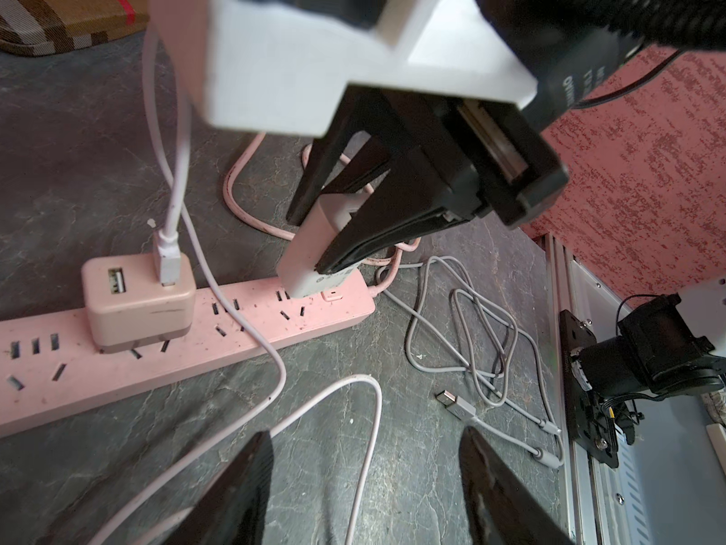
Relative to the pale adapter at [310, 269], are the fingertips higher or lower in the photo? lower
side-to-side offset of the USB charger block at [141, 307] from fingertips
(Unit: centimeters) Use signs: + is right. -9.6
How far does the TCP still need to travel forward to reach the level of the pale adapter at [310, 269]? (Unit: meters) 0.083
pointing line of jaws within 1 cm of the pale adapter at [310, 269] no
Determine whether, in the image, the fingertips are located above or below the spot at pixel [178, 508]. above
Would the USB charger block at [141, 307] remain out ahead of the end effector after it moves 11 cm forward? no
